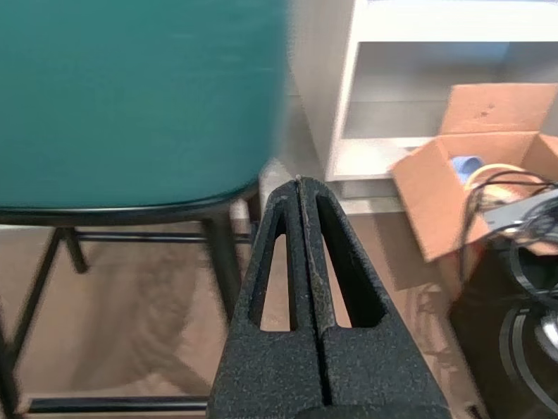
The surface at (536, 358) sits 25 in from the camera.
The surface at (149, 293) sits 38 in from the camera.
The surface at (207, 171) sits 13 in from the camera.
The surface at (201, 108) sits 11 in from the camera.
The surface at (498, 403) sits 30 in from the camera.
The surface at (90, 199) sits 13 in from the camera.
